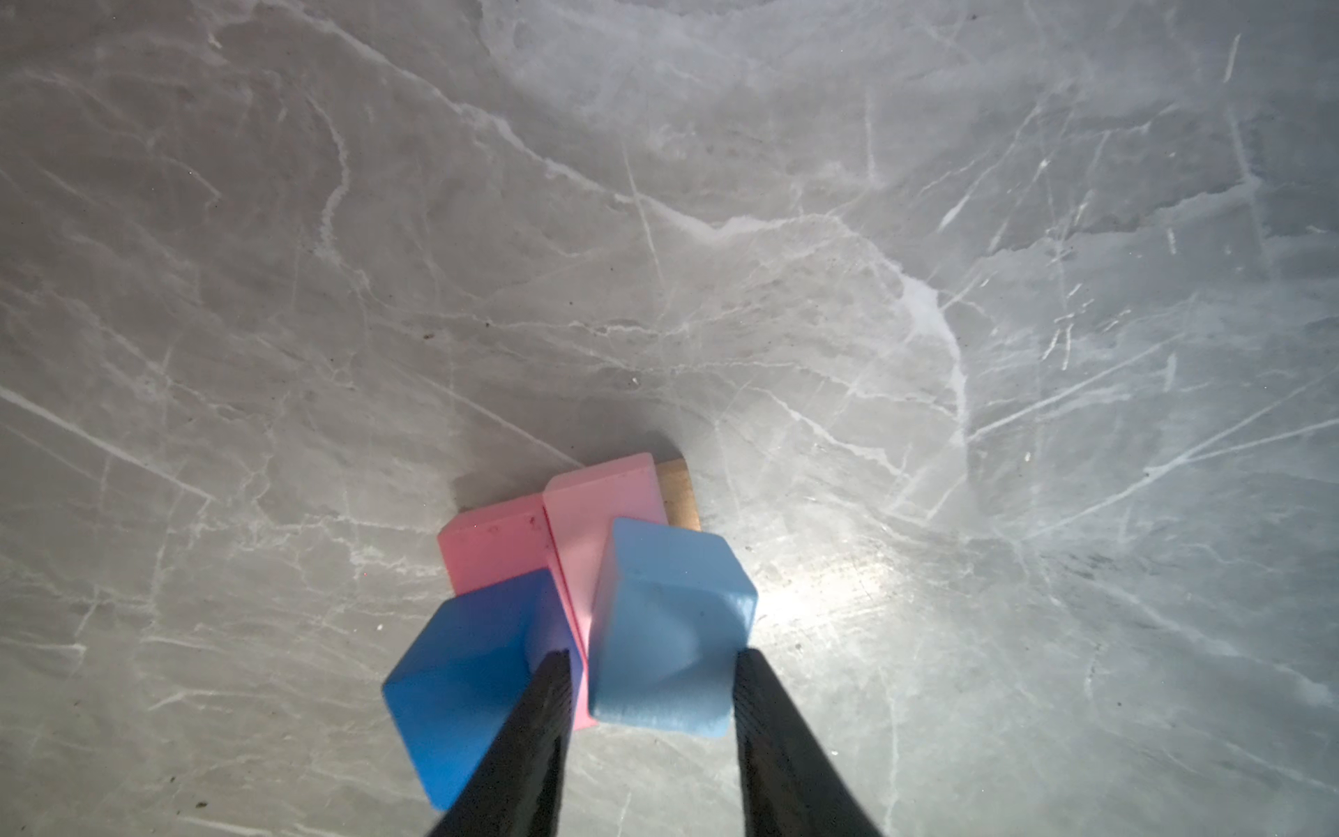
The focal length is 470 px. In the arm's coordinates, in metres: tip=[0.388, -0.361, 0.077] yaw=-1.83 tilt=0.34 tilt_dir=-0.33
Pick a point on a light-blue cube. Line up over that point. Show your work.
Light-blue cube: at (670, 623)
Going straight down, the gripper lands at: (648, 682)
Error right in the picture ≈ 0.004 m
Error up in the picture ≈ 0.012 m
Picture right, in the arm's axes = (cos(yaw), sin(yaw)) = (cos(-1.83), sin(-1.83)) = (-0.256, -0.967)
Picture up, in the arm's axes = (-sin(yaw), cos(yaw)) = (0.967, -0.256)
Move = error right × picture right + error up × picture up = 0.004 × (-0.256, -0.967) + 0.012 × (0.967, -0.256) = (0.011, -0.007) m
Goal = tip + move = (0.388, -0.361) + (0.011, -0.007) = (0.399, -0.368) m
Distance to move = √(0.011² + (-0.007)²) = 0.013 m
Already lined up (within 0.02 m)? 0.013 < 0.02, so yes
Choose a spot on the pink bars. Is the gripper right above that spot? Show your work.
Pink bars: at (499, 539)
Going straight down, the gripper lands at: (648, 682)
Error right in the picture ≈ -0.038 m
Error up in the picture ≈ 0.017 m
Picture right, in the arm's axes = (cos(yaw), sin(yaw)) = (cos(-1.83), sin(-1.83)) = (-0.256, -0.967)
Picture up, in the arm's axes = (-sin(yaw), cos(yaw)) = (0.967, -0.256)
Move = error right × picture right + error up × picture up = -0.038 × (-0.256, -0.967) + 0.017 × (0.967, -0.256) = (0.026, 0.032) m
Goal = tip + move = (0.388, -0.361) + (0.026, 0.032) = (0.414, -0.329) m
Distance to move = √(0.026² + 0.032²) = 0.041 m
Lined up (within 0.02 m)? 0.041 ≥ 0.02, so no
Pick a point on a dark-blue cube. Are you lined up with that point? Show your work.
Dark-blue cube: at (471, 689)
Going straight down, the gripper lands at: (648, 682)
Error right in the picture ≈ -0.035 m
Error up in the picture ≈ 0.000 m
Picture right, in the arm's axes = (cos(yaw), sin(yaw)) = (cos(-1.83), sin(-1.83)) = (-0.256, -0.967)
Picture up, in the arm's axes = (-sin(yaw), cos(yaw)) = (0.967, -0.256)
Move = error right × picture right + error up × picture up = -0.035 × (-0.256, -0.967) + 0.000 × (0.967, -0.256) = (0.009, 0.034) m
Goal = tip + move = (0.388, -0.361) + (0.009, 0.034) = (0.397, -0.327) m
Distance to move = √(0.009² + 0.034²) = 0.035 m
Lined up (within 0.02 m)? 0.035 ≥ 0.02, so no
